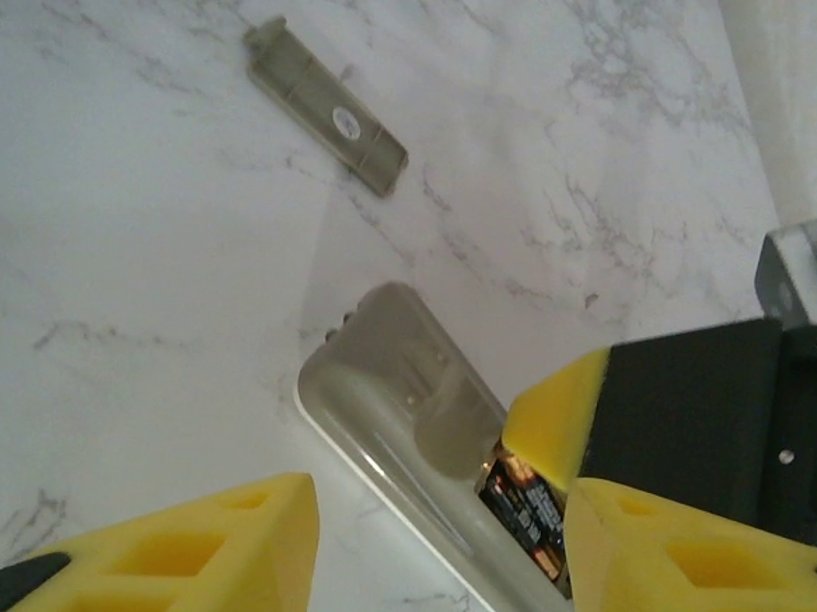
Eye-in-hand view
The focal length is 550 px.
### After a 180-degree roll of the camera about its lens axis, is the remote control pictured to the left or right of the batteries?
Right

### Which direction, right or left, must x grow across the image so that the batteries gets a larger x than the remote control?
Right

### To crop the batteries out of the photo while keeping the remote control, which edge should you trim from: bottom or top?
Bottom

